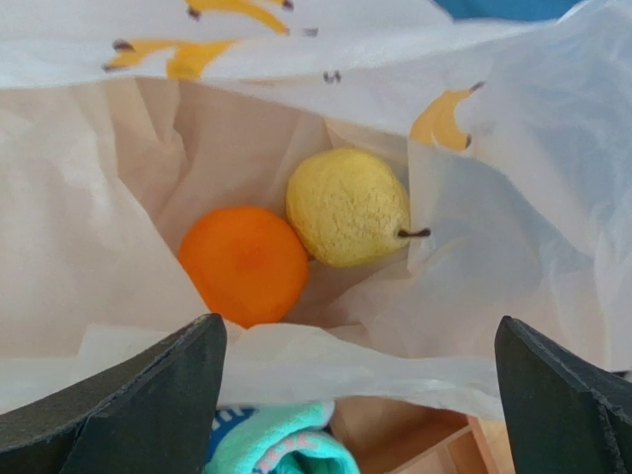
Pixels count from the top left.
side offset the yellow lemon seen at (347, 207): Left 0.3 inches.
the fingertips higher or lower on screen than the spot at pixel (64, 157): Lower.
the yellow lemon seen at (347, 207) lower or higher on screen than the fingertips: Higher.
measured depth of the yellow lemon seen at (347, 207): 12.2 inches.
